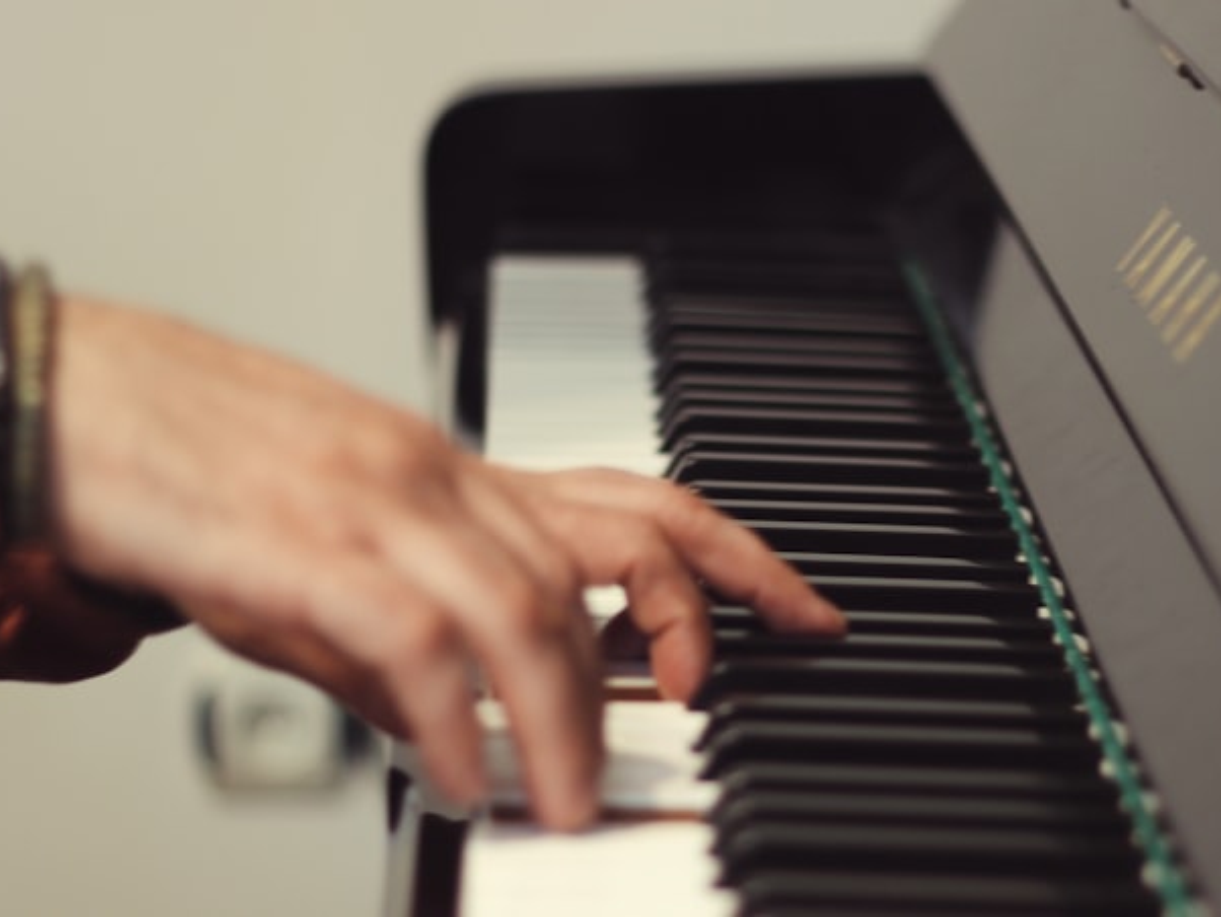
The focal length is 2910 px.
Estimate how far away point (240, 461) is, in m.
0.589
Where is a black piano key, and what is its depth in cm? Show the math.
Position in the image: (923, 851)
Opposite edges: (716, 851), (1134, 855)
Size in pixels = sqrt((1134 - 716)**2 + (855 - 851)**2) = 418 px
Actual size ~ 8.6 cm
Distance = focal length * actual size / size in pixels = 2910 * 8.6 / 418 = 59.9 cm
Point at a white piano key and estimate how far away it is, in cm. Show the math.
Position in the image: (631, 759)
Opposite edges: (485, 753), (700, 761)
Size in pixels = sqrt((700 - 485)**2 + (761 - 753)**2) = 215 px
Actual size ~ 4.8 cm
Distance = focal length * actual size / size in pixels = 2910 * 4.8 / 215 = 65.0 cm
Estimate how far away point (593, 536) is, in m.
0.665
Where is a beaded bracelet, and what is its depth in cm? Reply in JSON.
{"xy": [27, 429], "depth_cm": 58.6}
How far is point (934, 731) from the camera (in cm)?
64.0
